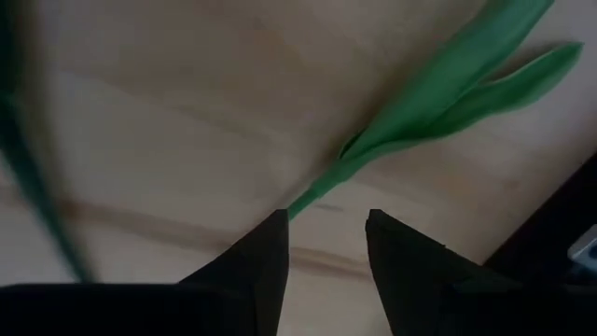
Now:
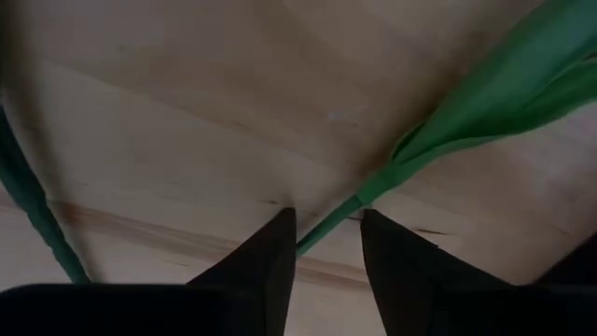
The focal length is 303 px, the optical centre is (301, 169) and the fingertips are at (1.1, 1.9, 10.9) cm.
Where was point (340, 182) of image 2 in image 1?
[304, 173]
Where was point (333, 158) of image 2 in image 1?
[301, 151]
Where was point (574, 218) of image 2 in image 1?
[514, 203]
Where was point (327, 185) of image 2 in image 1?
[296, 175]
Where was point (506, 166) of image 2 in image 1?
[452, 159]
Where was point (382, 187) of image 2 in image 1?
[332, 181]
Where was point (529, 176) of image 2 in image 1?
[473, 168]
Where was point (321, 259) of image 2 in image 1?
[308, 248]
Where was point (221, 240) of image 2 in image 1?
[211, 231]
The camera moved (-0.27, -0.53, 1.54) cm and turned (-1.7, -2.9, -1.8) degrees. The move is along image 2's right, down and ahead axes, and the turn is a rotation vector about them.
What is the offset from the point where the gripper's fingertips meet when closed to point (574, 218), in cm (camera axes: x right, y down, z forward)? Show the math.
In image 1: (514, 203)
Lens distortion: small
With the camera's turn undone = (514, 203) rotated by (1.7, 2.9, 1.8) degrees = (536, 202)
Parallax in x = 536 - 574 = -38 px
Pixels from centre = 536 - 301 = 235 px
Depth = (focal length * move right - pixels from centre * move ahead) / parallax = (303 * (-0.27) - 235 * 1.54) / (-38) = (-81.81 - 361.9) / (-38) = -443.71 / (-38) = 11.7 cm
Right of the camera: about 10.7 cm
Down from the camera: about 1.9 cm
From the fingertips = (right, down, depth) - fingertips = (10.7, 1.9, 11.7) - (1.1, 1.9, 10.9) = (9.6, 0.0, 0.8) cm
Between the fingers? no
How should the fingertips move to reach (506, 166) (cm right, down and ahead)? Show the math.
In image 1: (452, 159)
Lens distortion: small
With the camera's turn undone = (452, 159) rotated by (1.7, 2.9, 1.8) degrees = (472, 155)
Parallax in x = 472 - 506 = -34 px
Pixels from centre = 472 - 301 = 171 px
Depth = (focal length * move right - pixels from centre * move ahead) / parallax = (303 * (-0.27) - 171 * 1.54) / (-34) = (-81.81 - 263.34) / (-34) = -345.15 / (-34) = 10.2 cm
Right of the camera = (x - centre x) * depth / focal length = (506 - 301) * 10.2 / 303 = 6.9 cm
Down from the camera = (y - centre y) * depth / focal length = (166 - 169) * 10.2 / 303 = -0.1 cm
From the fingertips = (right, down, depth) - fingertips = (6.9, -0.1, 10.2) - (1.1, 1.9, 10.9) = (5.8, -2.0, -0.7) cm
Between the fingers? no
